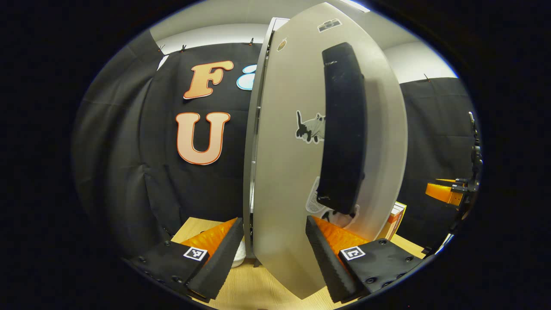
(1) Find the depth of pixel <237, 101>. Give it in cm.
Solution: 64.7 cm
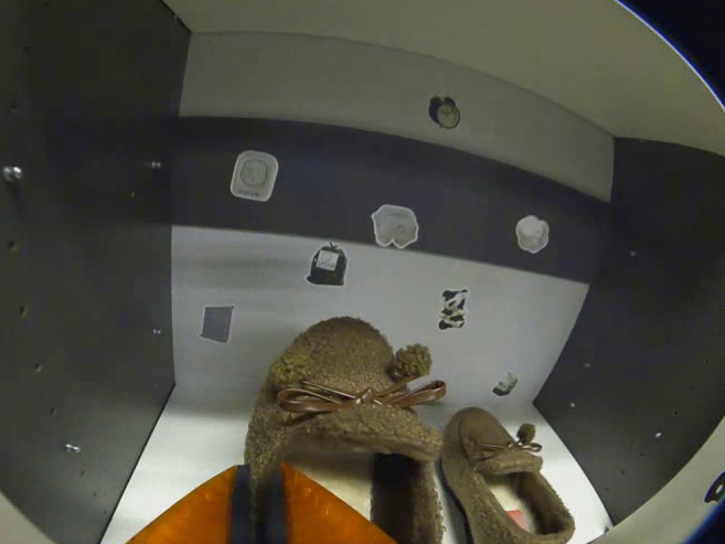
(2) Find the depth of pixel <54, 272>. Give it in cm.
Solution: 12.3 cm
